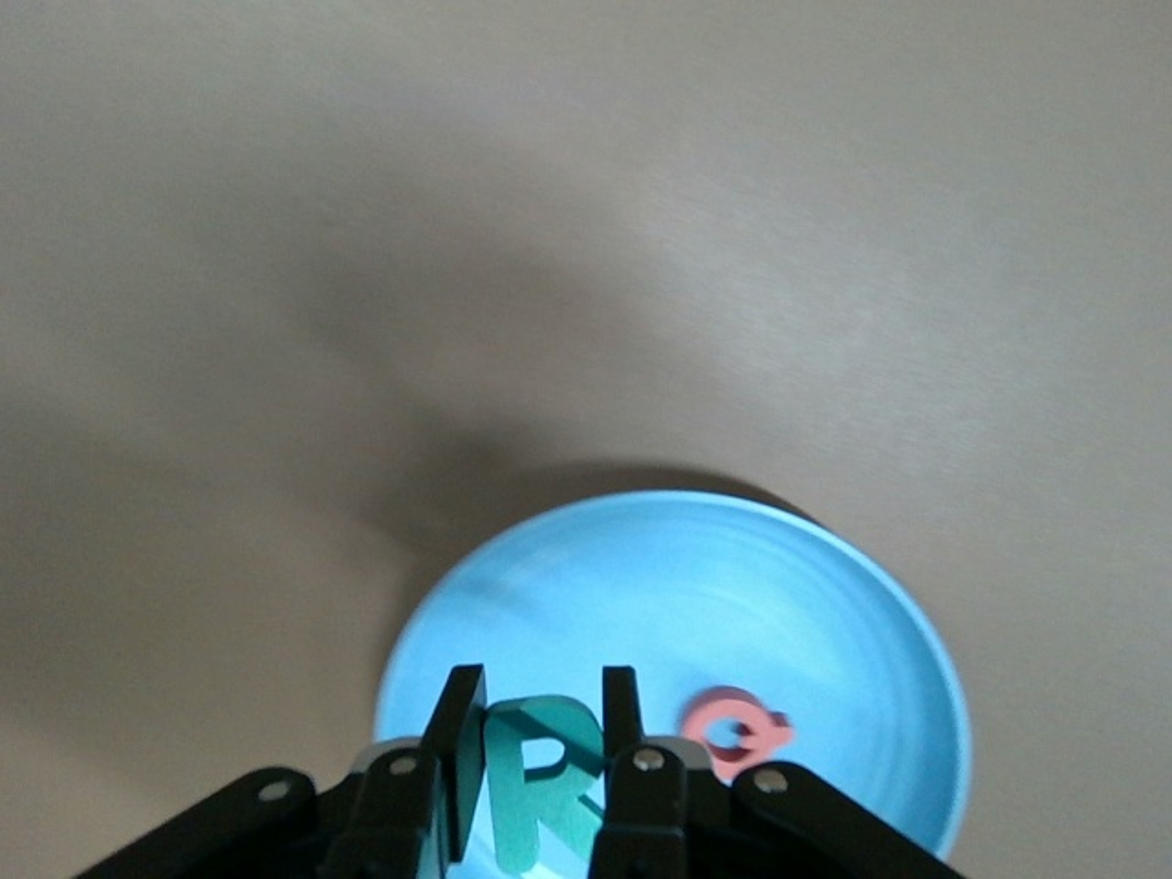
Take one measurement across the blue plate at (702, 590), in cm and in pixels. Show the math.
Real span ≈ 17.3 cm
Opposite edges: (433, 592), (963, 703)
Apparent span = √((963 - 433)² + (703 - 592)²) = 541 px
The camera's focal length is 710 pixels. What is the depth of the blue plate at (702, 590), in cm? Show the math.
Depth = focal length × real span / apparent span = 710 × 17.3 / 541 = 22.7 cm
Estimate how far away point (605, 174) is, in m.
0.22
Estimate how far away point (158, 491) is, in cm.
24.9
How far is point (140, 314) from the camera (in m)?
0.24
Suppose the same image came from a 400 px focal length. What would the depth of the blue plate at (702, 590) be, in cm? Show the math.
Depth = focal length × real span / apparent span = 400 × 17.3 / 541 = 12.8 cm
